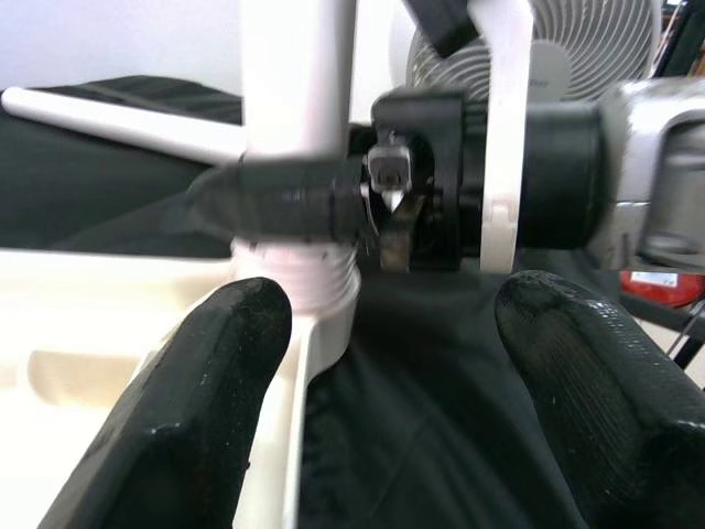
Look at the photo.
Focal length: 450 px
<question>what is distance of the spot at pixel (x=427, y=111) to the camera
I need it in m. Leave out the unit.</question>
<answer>0.123</answer>
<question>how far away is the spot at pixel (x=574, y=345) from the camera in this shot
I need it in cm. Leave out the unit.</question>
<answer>7.0</answer>
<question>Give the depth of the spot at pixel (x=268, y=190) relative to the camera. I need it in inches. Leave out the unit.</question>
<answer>5.4</answer>
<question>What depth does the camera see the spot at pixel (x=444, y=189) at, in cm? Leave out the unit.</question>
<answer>12.4</answer>
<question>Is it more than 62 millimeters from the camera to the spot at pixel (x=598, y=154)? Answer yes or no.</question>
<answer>yes</answer>
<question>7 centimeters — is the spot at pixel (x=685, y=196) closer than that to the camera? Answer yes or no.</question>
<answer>no</answer>
